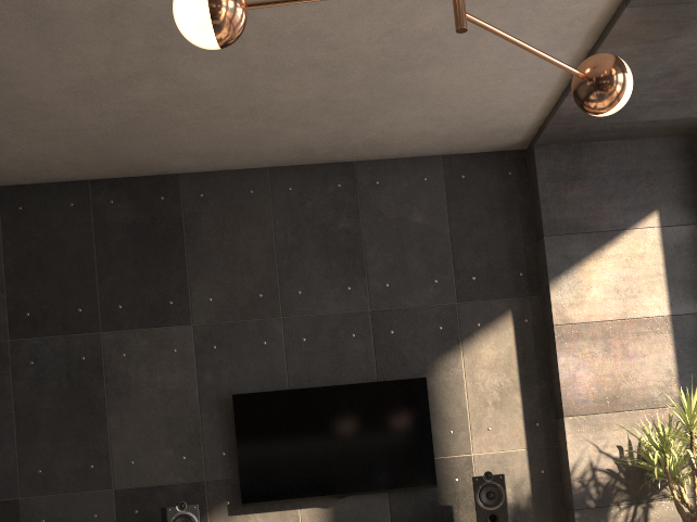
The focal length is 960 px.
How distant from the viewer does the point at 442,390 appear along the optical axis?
6.28 m

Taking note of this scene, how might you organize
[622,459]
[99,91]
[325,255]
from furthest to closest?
[325,255] > [622,459] > [99,91]

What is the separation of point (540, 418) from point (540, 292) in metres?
0.85

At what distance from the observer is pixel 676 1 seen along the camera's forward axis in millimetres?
4648

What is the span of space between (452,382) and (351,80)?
211 centimetres

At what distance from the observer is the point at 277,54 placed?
4.95 m

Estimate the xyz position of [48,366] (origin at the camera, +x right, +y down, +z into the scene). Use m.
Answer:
(-1.93, 0.68, 6.22)

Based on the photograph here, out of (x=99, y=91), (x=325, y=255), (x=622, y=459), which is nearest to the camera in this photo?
(x=99, y=91)

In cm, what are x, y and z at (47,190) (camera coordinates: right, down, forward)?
(-196, -45, 648)

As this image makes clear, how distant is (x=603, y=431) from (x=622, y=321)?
734 millimetres

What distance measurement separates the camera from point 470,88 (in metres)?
5.57

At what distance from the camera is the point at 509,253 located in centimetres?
651

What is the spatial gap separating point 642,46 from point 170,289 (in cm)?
322

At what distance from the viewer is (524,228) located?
6.55 metres

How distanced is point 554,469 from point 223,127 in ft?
9.89

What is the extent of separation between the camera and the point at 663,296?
6.29 metres

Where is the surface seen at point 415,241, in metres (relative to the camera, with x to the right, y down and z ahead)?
(0.45, -0.13, 6.50)

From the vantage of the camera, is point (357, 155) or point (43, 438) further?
point (357, 155)

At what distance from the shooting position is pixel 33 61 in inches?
189

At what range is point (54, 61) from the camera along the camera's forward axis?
482cm

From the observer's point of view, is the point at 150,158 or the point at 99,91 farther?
the point at 150,158

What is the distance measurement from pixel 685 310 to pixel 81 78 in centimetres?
395
